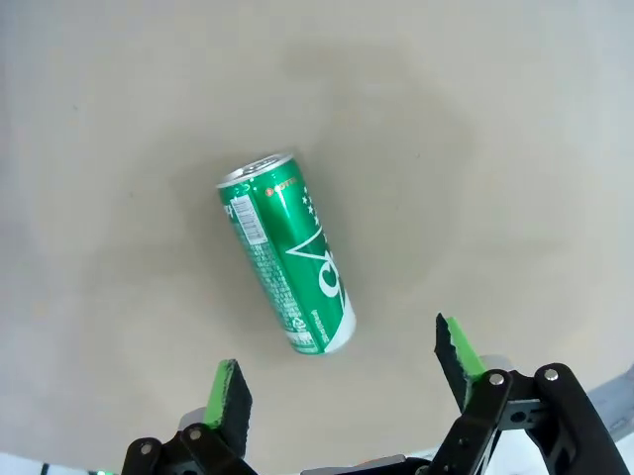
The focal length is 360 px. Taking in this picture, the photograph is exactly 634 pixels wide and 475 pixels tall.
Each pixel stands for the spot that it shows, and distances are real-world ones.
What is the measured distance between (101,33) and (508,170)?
12.83 inches

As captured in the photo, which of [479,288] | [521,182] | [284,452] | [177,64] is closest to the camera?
[177,64]

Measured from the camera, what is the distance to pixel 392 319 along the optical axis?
0.298 m

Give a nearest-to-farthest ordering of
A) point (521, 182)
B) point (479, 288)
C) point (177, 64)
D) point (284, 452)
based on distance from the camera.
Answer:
1. point (177, 64)
2. point (521, 182)
3. point (479, 288)
4. point (284, 452)

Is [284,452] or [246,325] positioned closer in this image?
[246,325]

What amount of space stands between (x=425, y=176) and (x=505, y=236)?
9.4 centimetres

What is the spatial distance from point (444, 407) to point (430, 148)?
0.272 meters

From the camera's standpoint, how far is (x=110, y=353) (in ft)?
0.941

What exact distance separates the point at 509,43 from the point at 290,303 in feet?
0.826

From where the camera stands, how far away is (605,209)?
27.9 cm

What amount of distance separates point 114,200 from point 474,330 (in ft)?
1.077

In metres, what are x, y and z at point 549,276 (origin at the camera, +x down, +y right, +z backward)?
(0.022, 0.219, -0.301)

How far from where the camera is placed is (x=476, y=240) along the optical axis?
0.277 m

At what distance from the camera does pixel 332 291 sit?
22.7 centimetres

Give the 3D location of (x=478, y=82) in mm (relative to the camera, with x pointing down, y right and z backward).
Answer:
(-127, 114, -227)

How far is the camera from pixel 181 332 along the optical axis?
28.4cm

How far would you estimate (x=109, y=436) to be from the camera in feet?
1.090

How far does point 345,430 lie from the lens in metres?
0.350

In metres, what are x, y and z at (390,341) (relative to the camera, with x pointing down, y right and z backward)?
(0.078, 0.059, -0.308)

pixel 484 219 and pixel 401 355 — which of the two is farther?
pixel 401 355

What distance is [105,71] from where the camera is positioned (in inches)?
7.73

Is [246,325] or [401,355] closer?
[246,325]

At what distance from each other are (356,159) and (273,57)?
0.296 ft
